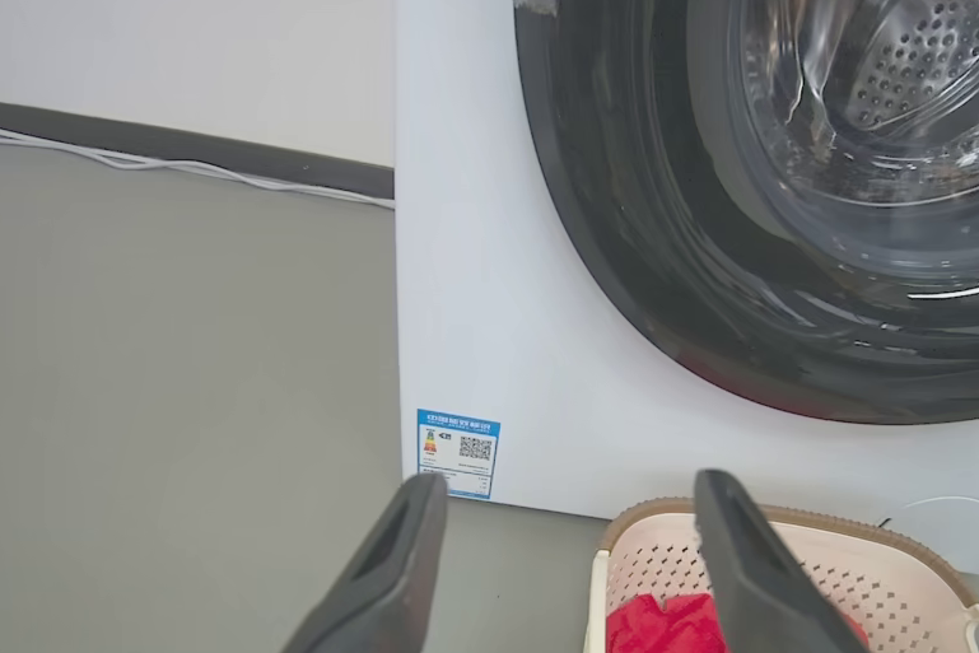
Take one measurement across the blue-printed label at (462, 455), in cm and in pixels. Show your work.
Real size ≈ 6.8 cm
Endpoints: (417, 449), (494, 460)
Size in the image = √((494 - 417)² + (460 - 449)²) = 78 px
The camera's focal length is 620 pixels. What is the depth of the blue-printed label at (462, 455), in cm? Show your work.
Depth = focal length × real size / size in the image = 620 × 6.8 / 78 = 54.1 cm
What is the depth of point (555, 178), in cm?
33.5
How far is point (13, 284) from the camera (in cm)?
69.8
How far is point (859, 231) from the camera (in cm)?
38.4
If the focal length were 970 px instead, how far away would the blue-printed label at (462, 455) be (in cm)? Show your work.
Depth = focal length × real size / size in the image = 970 × 6.8 / 78 = 84.6 cm
